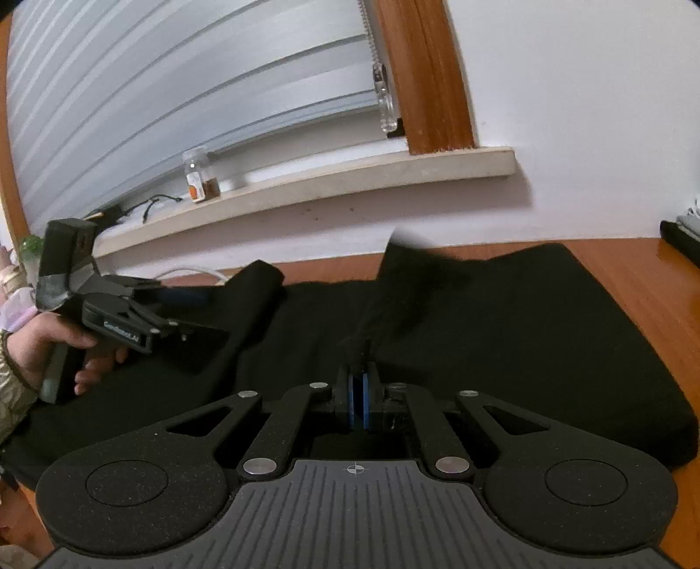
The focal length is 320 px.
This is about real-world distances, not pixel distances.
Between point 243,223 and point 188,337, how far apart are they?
22.9 cm

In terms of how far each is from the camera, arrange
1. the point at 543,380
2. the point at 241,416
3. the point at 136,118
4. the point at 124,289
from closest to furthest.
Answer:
the point at 241,416
the point at 543,380
the point at 124,289
the point at 136,118

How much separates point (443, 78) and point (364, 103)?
0.428ft

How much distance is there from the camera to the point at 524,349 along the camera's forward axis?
187 millimetres

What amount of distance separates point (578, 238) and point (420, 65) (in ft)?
0.86

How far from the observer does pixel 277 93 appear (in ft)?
1.32

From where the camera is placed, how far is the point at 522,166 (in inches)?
12.08

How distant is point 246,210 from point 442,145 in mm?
242

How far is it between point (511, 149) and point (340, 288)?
219 millimetres

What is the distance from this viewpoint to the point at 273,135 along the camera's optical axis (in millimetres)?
453

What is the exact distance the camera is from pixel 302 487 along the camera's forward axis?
0.05m

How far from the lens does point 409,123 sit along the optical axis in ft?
1.03

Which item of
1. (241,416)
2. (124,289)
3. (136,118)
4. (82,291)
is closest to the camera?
(241,416)

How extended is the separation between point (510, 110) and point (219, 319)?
1.190ft

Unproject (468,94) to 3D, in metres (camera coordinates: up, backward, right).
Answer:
(0.209, -0.287, 0.121)

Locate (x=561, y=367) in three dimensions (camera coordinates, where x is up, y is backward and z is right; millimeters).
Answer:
(-44, -166, 124)

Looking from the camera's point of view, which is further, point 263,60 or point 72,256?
point 263,60

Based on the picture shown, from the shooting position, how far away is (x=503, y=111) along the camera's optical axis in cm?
28.5

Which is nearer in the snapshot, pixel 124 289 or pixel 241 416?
pixel 241 416

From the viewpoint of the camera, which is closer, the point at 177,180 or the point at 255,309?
the point at 255,309

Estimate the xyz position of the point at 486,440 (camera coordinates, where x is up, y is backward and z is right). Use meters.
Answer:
(-0.033, -0.065, 0.030)

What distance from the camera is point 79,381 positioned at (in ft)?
0.73

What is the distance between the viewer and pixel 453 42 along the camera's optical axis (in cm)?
25.9
